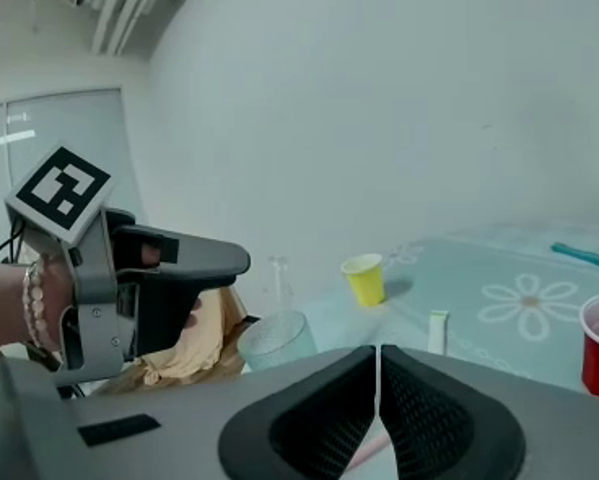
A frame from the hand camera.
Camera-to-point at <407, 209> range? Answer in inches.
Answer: 32.8 in.
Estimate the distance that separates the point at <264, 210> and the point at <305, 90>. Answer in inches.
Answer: 26.3 in.
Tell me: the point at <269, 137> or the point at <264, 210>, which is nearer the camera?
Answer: The point at <269, 137>.
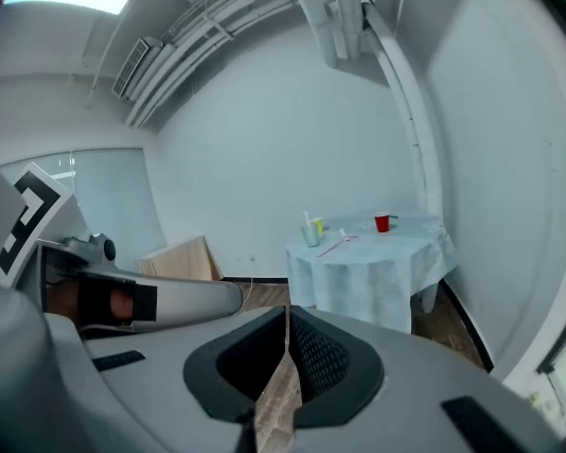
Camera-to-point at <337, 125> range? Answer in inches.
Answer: 45.1 in.
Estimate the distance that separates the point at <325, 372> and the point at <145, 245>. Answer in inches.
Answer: 106.7 in.
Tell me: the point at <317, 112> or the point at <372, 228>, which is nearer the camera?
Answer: The point at <372, 228>.
